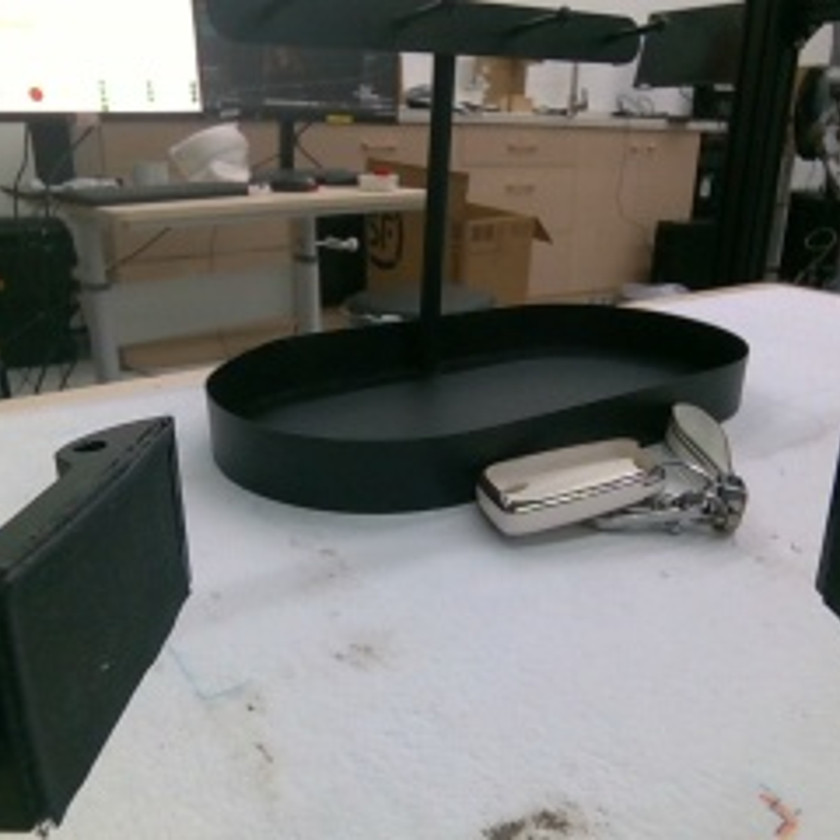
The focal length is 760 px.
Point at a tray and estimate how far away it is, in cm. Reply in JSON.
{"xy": [369, 414], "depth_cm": 38.6}
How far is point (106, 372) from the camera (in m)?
1.776
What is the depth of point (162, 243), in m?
2.444
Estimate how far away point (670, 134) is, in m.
3.078
